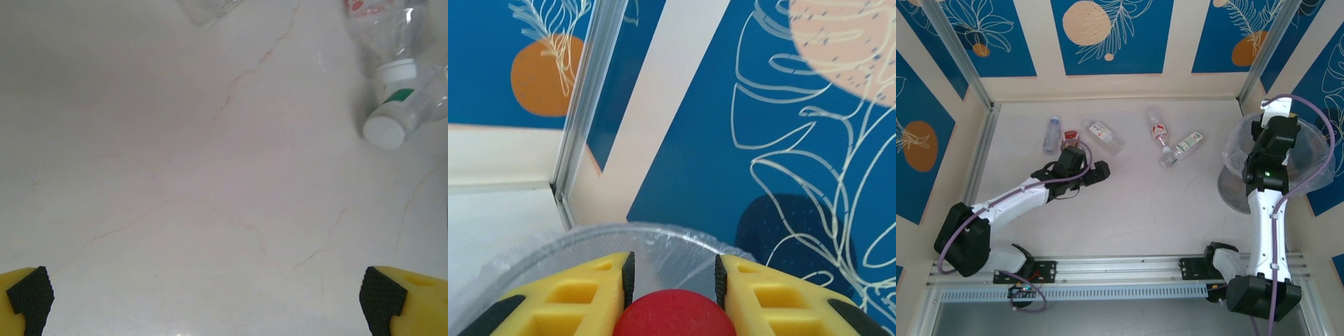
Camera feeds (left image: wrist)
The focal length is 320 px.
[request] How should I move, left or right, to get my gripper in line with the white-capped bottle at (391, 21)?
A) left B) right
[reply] B) right
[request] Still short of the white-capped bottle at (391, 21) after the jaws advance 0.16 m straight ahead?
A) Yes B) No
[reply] A) Yes
